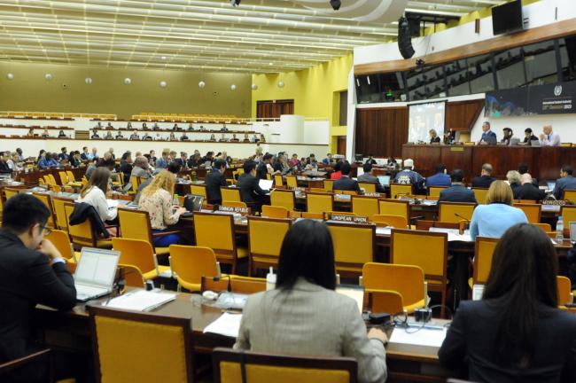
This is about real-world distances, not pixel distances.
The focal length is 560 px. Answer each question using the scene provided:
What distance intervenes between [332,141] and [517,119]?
43.3 ft

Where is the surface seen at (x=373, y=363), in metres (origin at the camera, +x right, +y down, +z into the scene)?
(0.31, 0.63, 2.06)

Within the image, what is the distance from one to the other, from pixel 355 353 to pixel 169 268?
344 centimetres

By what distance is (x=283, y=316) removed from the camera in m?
2.07

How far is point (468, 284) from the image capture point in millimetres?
5211

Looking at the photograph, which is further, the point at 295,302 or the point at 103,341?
the point at 103,341

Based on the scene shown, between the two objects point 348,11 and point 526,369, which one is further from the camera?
point 348,11

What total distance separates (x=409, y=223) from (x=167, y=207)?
3188 millimetres

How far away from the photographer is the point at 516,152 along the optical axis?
13.2 m

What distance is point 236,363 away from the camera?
1.94 meters

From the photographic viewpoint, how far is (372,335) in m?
2.46

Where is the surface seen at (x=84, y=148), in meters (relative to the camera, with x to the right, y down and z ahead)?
(-7.90, -1.67, 21.80)

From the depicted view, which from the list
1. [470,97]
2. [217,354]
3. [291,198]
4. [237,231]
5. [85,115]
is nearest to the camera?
[217,354]

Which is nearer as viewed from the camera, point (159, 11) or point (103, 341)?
point (103, 341)

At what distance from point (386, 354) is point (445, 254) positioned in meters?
2.53

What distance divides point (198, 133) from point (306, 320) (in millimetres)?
24769

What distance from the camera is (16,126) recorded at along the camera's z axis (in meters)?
23.1

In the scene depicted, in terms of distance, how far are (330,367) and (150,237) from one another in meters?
4.26

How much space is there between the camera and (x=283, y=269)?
212cm

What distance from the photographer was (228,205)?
780 centimetres

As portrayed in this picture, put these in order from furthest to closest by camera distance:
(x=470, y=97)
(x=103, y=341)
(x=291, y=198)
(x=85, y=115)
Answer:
1. (x=85, y=115)
2. (x=470, y=97)
3. (x=291, y=198)
4. (x=103, y=341)

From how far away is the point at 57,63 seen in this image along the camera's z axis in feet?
113

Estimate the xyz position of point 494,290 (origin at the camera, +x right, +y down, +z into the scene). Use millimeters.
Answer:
(754, 362, 2055)
